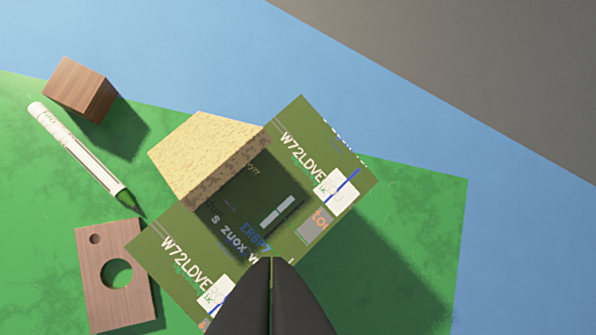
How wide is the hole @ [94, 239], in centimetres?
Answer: 0.8 centimeters.
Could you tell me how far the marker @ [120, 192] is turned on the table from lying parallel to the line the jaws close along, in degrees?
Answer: 45°.
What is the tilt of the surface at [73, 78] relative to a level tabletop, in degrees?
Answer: 0°.
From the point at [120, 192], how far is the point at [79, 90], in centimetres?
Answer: 8.0 centimeters.
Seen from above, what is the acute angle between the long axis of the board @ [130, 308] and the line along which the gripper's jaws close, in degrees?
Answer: 78°.
